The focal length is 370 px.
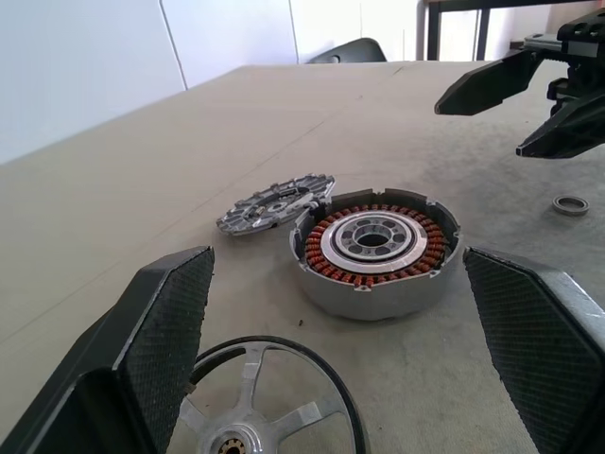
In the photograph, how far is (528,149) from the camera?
196mm

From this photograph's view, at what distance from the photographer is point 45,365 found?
0.202m

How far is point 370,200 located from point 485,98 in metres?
0.108

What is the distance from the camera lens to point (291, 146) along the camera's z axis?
409mm

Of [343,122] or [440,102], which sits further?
[343,122]

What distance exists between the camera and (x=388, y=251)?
19.7 centimetres

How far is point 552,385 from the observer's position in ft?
0.221

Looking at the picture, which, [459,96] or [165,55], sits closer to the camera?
[459,96]

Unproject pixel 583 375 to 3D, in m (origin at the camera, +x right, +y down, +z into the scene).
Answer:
(0.046, 0.024, 0.060)

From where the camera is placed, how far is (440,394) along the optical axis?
151 mm

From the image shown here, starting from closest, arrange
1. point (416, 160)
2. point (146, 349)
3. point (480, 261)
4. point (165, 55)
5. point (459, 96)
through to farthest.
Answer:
1. point (146, 349)
2. point (480, 261)
3. point (459, 96)
4. point (416, 160)
5. point (165, 55)

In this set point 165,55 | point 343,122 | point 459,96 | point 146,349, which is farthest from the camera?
point 165,55

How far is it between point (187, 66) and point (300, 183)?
58.1 centimetres

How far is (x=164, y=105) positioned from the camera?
677 millimetres

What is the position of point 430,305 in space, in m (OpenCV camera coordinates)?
(0.063, 0.037, 0.185)

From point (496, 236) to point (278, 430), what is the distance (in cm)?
17.6

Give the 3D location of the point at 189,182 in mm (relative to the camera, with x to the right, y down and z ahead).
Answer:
(-114, -48, 374)

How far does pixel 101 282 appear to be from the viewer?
0.258 m

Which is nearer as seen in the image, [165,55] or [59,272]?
[59,272]

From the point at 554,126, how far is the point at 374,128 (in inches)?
9.44

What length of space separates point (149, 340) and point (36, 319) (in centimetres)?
22.7

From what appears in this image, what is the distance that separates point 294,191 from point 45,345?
191 millimetres

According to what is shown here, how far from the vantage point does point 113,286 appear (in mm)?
252
